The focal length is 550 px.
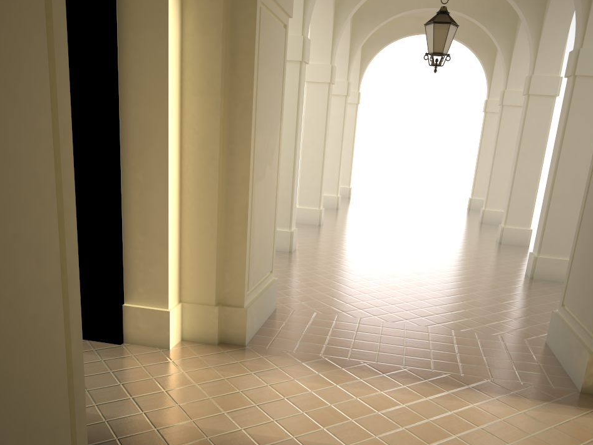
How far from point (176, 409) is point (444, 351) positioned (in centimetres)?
326

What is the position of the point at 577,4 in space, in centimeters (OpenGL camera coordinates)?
(472, 361, -984)

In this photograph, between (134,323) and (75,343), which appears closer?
(75,343)

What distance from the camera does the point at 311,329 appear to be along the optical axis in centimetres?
663

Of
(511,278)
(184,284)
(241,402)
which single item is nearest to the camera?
(241,402)

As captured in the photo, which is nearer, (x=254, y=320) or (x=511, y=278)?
(x=254, y=320)

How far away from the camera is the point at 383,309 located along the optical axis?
25.2 feet

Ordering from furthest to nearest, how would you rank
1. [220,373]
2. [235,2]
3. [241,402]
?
1. [235,2]
2. [220,373]
3. [241,402]

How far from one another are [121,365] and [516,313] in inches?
223

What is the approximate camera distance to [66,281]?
2680 millimetres

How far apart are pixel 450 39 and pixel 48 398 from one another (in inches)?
301

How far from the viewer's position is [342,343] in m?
6.21

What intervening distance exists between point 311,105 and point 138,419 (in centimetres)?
1136

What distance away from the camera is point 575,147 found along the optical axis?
32.5ft

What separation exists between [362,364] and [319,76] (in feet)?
33.1

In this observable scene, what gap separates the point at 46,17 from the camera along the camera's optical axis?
2505mm

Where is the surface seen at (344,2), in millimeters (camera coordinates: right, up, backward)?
(1144, 5211, -14094)

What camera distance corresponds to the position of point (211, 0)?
5.48 meters

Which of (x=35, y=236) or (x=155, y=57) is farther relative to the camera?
(x=155, y=57)

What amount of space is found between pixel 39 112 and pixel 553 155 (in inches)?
384

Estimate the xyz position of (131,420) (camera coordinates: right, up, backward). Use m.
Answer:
(-1.32, -1.57, -4.20)

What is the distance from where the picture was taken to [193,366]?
531cm

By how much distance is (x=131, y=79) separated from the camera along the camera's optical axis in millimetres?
5422
